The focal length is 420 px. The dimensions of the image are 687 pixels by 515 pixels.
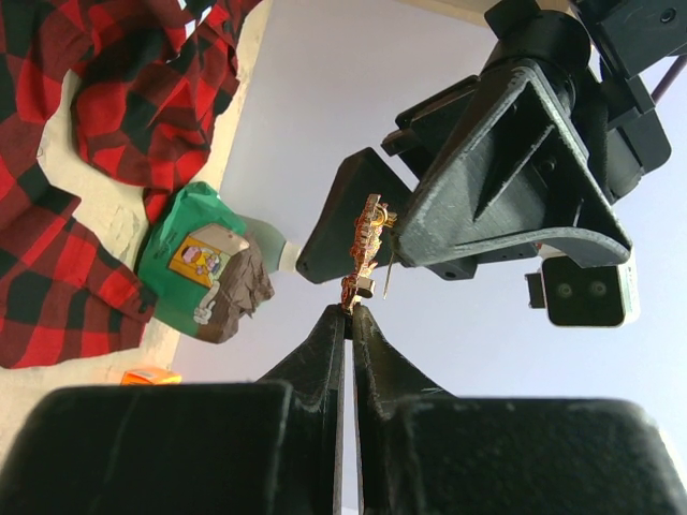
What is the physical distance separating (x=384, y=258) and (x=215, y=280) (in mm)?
332

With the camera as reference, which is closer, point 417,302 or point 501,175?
point 501,175

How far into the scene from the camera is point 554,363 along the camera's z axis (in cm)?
71.9

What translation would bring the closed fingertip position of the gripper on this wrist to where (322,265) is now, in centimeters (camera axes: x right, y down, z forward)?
(-1.1, -1.7, 3.2)

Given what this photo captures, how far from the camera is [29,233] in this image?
0.929 ft

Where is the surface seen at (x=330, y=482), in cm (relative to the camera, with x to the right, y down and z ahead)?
(-0.3, 3.3, 6.3)

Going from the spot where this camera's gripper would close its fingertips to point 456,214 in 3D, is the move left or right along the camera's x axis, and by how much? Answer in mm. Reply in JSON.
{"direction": "right", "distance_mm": 37}

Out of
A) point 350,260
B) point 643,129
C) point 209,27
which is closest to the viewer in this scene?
point 350,260

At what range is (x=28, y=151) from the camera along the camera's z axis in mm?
280

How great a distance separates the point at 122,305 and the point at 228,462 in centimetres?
46.8

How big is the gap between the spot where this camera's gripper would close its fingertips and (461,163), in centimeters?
6.5

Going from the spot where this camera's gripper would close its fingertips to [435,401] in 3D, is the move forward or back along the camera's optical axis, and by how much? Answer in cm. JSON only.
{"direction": "back", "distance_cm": 11.6}

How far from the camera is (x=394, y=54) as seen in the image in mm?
714

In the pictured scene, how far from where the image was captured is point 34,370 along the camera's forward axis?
358mm

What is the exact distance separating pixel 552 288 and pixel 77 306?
39.5 centimetres

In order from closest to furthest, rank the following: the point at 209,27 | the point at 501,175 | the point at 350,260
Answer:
the point at 501,175
the point at 350,260
the point at 209,27

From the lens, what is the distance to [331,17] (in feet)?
2.329

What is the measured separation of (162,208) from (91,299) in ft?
0.452

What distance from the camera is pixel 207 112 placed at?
51.3 cm

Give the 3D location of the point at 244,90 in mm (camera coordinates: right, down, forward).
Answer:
(-178, -286, 692)

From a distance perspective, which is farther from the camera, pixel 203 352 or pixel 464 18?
pixel 203 352

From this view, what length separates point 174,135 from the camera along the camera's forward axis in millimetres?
466

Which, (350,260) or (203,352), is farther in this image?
(203,352)

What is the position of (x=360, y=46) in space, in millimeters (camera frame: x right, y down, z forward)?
(14, -369, 713)

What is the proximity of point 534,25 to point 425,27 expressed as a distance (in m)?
0.558

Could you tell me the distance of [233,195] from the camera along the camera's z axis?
2.340 ft

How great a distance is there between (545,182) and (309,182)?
0.572 m
